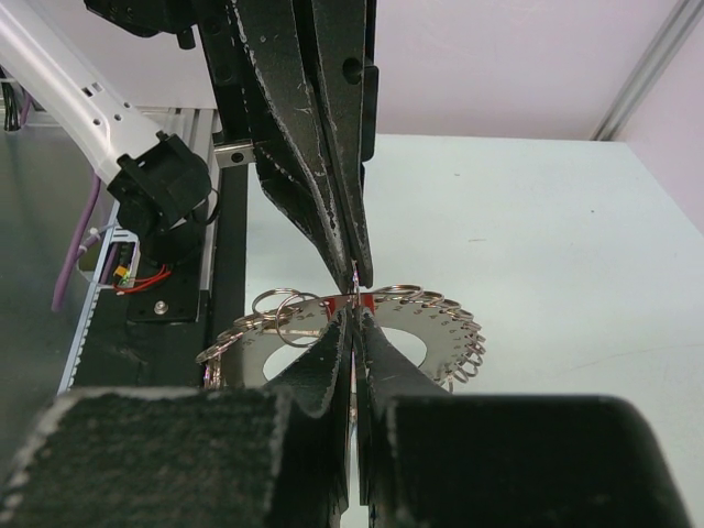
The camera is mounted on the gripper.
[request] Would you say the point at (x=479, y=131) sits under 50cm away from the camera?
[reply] No
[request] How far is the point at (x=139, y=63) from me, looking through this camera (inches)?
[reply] About 26.6in
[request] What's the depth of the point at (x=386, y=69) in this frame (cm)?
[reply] About 73.6cm
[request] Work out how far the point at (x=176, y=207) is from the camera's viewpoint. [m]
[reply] About 0.428m
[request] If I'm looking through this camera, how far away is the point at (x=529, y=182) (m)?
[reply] About 0.708m
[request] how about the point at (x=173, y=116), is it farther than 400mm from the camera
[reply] Yes
